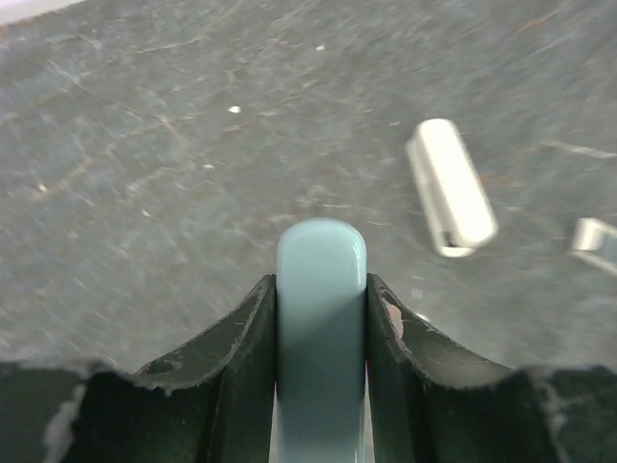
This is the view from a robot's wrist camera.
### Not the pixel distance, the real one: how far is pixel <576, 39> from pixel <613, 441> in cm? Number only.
49.1

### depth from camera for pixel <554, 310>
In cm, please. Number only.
32.3

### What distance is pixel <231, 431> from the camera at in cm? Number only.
7.1

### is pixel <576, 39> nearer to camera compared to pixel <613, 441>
no

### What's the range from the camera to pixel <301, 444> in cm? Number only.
12.4

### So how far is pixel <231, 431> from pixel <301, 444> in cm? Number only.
6.2

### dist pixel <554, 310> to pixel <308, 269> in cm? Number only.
28.7

